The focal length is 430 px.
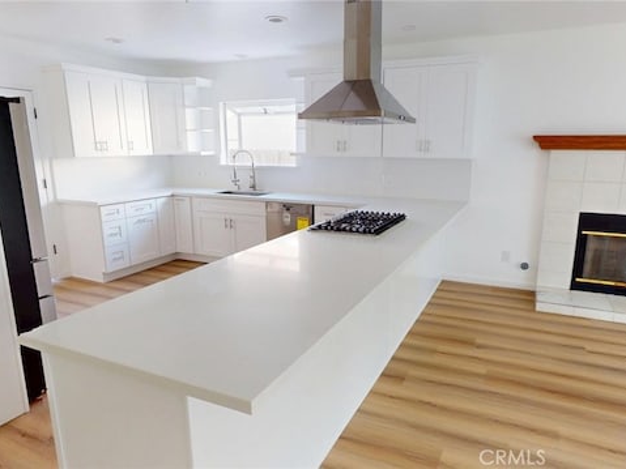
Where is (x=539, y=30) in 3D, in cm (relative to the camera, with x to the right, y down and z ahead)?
(206, -185, 382)

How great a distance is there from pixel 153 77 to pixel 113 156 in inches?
43.1

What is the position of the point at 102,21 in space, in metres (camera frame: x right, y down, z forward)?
(-1.69, -1.72, 3.56)

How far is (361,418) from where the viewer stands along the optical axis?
93.0 inches

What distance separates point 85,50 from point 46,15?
1470 mm

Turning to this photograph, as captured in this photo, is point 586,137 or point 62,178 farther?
point 62,178

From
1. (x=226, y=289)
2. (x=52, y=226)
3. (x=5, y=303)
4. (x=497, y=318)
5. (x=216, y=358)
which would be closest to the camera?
(x=216, y=358)

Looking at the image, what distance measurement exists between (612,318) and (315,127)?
10.9ft

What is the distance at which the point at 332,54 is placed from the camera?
4698 millimetres

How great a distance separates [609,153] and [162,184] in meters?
5.22

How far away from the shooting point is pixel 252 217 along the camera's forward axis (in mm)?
4942

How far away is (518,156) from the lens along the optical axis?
13.5ft

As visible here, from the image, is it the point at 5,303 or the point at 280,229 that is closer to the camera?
the point at 5,303

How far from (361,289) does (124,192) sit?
14.9 feet

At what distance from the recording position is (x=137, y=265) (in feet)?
16.8

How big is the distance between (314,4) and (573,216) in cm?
298

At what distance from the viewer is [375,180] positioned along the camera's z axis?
4762 millimetres

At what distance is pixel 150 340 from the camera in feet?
4.17

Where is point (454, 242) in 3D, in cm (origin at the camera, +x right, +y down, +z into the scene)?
(152, 9, 456)

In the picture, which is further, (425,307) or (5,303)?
(425,307)

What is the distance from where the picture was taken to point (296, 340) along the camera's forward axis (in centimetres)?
123

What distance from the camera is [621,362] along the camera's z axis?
2.88 m

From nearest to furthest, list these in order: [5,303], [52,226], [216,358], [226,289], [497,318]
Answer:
1. [216,358]
2. [226,289]
3. [5,303]
4. [497,318]
5. [52,226]
